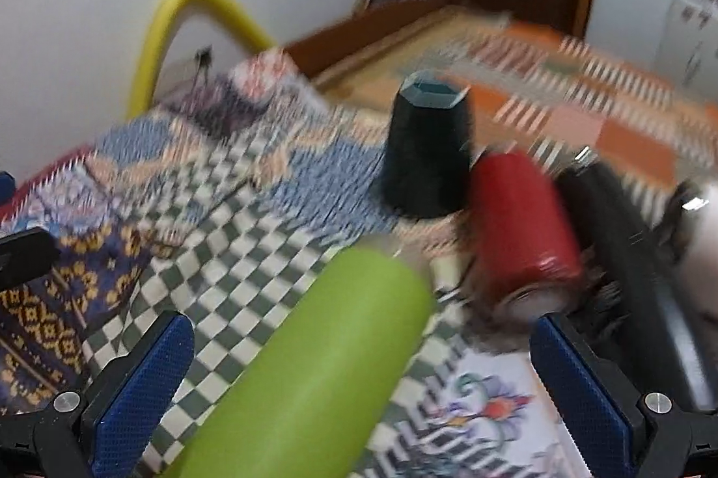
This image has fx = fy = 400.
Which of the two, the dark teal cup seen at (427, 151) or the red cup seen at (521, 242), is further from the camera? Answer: the dark teal cup
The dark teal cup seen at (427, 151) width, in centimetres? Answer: 6.0 centimetres
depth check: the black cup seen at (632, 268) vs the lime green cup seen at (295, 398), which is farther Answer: the black cup
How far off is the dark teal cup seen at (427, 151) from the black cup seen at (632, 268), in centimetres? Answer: 15.1 centimetres
